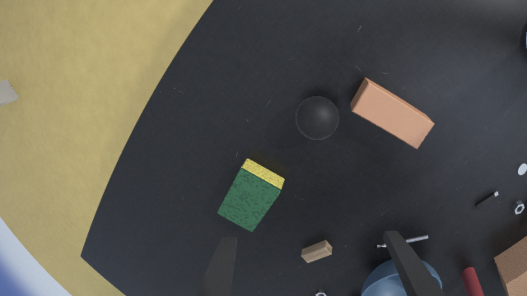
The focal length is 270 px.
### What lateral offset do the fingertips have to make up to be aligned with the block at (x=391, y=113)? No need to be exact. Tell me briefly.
Estimate: 11 cm right.

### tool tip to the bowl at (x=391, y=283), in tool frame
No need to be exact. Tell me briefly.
About 21 cm right, 30 cm down and 17 cm forward.

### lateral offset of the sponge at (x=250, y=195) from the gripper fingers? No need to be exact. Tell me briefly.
For the sponge at (x=250, y=195): 5 cm left.

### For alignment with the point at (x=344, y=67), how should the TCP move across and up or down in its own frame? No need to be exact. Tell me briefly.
Just 6 cm right and 7 cm up.

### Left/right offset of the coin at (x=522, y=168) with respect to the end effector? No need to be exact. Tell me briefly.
36 cm right, more or less.

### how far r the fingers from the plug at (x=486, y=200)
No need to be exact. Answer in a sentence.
Distance is 35 cm.

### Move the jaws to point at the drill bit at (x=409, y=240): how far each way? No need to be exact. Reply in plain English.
20 cm right and 18 cm down to line up with the drill bit at (x=409, y=240).

